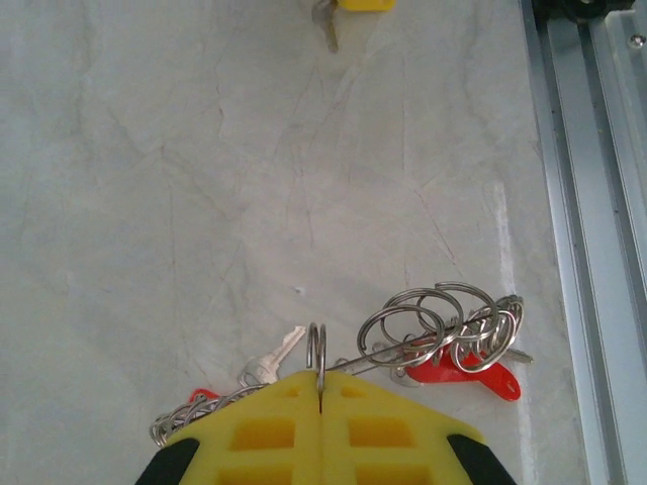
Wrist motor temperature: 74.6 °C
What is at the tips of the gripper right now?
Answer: A metal ring is at the tips of the gripper.
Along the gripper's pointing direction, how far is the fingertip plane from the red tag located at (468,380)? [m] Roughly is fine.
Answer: Looks like 0.10 m.
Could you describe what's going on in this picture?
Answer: A yellow gripper with dark pads reaches in from the bottom of the view, over a scuffed grey surface. Metal rings, keys and red tags lie near its tips, and another key with something yellow is at the top edge. A metal rail runs down the right side.
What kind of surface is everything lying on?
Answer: A scuffed, light grey surface
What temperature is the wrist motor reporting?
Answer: The wrist motor is reporting 74.6 °C.
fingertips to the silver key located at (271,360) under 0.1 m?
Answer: No.
